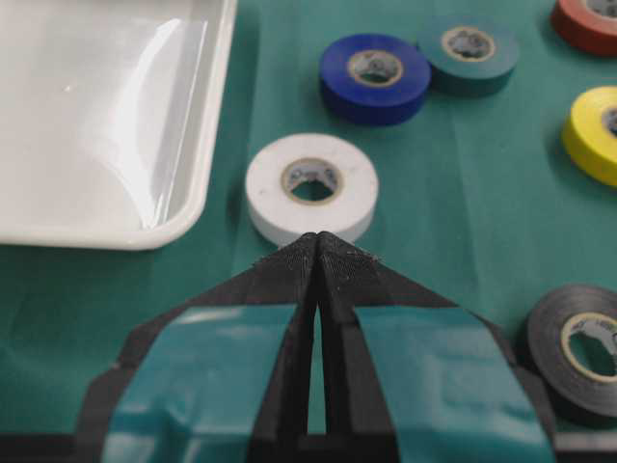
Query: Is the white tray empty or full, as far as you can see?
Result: Empty in the visible part
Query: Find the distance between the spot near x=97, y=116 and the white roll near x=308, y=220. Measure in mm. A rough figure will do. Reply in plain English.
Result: The distance is about 166 millimeters.
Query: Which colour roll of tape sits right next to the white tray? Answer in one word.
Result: White
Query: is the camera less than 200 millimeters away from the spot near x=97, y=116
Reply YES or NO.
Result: NO
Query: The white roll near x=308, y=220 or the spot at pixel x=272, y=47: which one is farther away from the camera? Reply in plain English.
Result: Looks like the spot at pixel x=272, y=47.
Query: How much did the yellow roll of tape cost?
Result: Can't tell from the photo
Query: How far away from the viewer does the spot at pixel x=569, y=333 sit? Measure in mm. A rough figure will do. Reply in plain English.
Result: Estimated at 310 millimeters.
